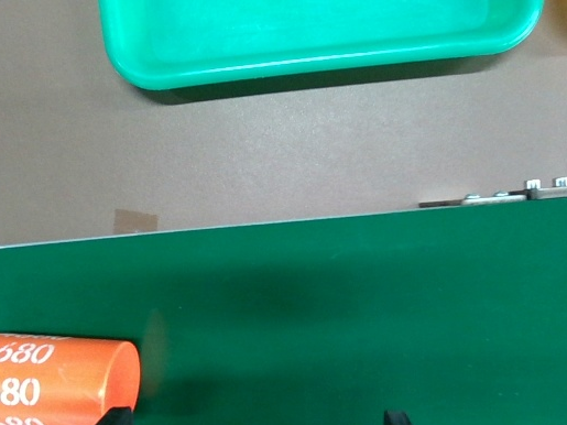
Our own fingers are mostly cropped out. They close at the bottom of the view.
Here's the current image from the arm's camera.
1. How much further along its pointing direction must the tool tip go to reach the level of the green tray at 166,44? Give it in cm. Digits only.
12.7
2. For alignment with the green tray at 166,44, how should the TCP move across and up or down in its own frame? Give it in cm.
6.6 to the left, 18.7 up
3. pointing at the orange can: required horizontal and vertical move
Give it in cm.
11.5 to the left, 0.4 up
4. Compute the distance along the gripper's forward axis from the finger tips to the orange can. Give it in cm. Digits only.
2.9
